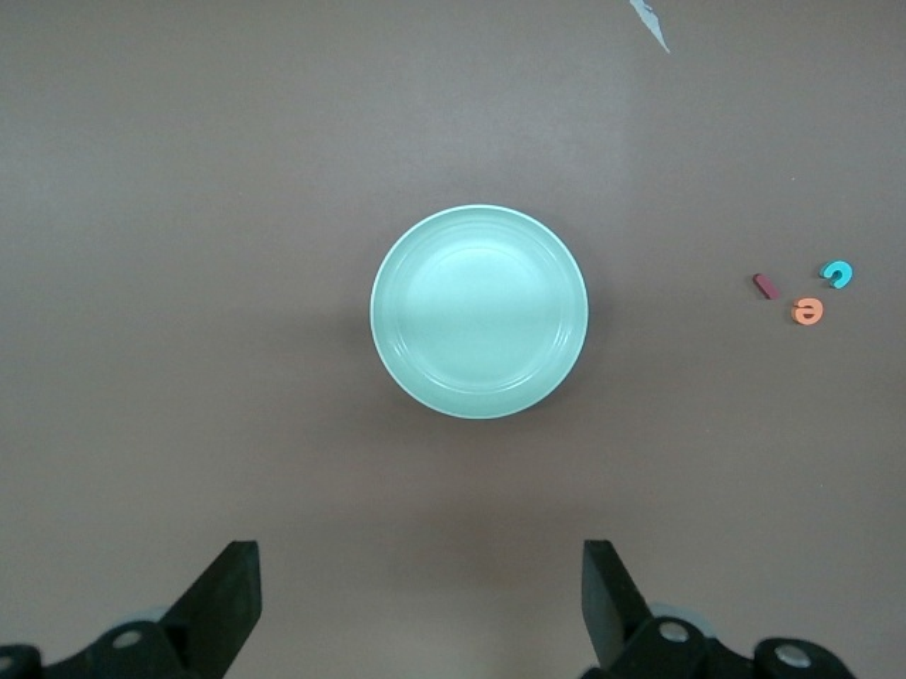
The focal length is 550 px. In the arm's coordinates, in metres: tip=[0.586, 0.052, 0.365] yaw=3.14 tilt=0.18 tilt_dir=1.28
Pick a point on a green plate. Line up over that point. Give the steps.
Green plate: at (482, 313)
Where the gripper would land: (466, 312)
Error right in the image ≈ 0.015 m
Error up in the image ≈ -0.002 m
Image right, in the arm's axes = (cos(yaw), sin(yaw)) = (cos(3.14), sin(3.14)) = (-1.000, 0.002)
Image up, in the arm's axes = (-sin(yaw), cos(yaw)) = (-0.002, -1.000)
Move = error right × image right + error up × image up = 0.015 × (-1.000, 0.002) + (-0.002) × (-0.002, -1.000) = (-0.015, 0.002) m
Target = tip + move = (0.586, 0.052) + (-0.015, 0.002) = (0.571, 0.054) m
Distance to move = √((-0.015)² + 0.002²) = 0.015 m
Already lined up (within 0.02 m)? 0.015 < 0.02, so yes
